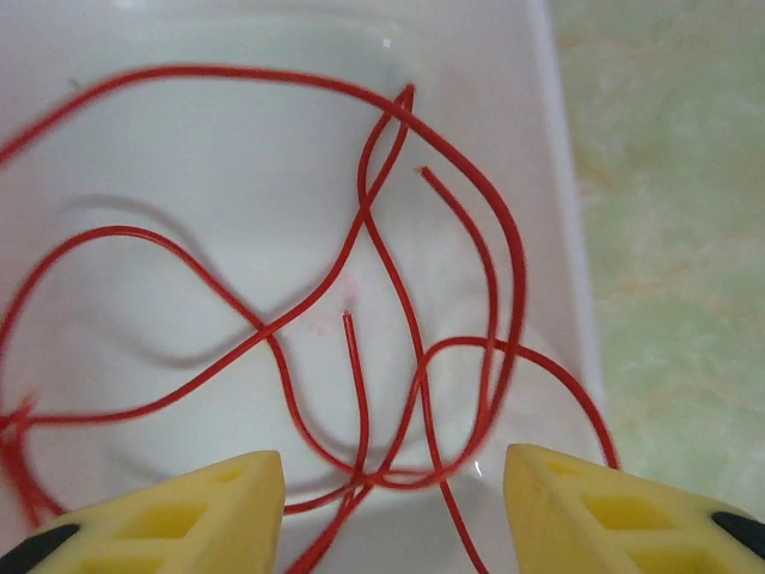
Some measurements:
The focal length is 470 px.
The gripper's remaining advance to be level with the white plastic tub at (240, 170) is 100 mm.
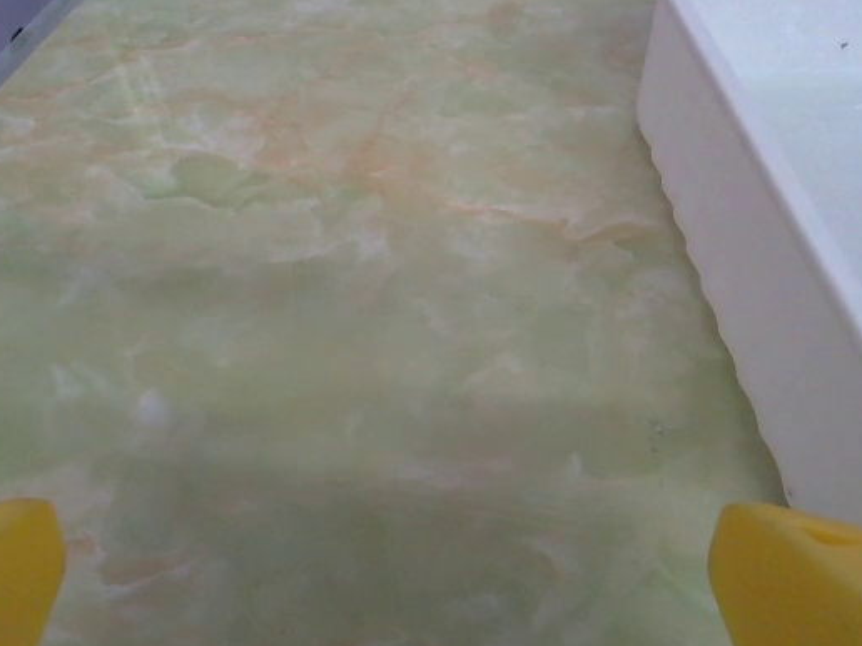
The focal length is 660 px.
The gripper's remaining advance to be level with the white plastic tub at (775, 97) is 196 mm.
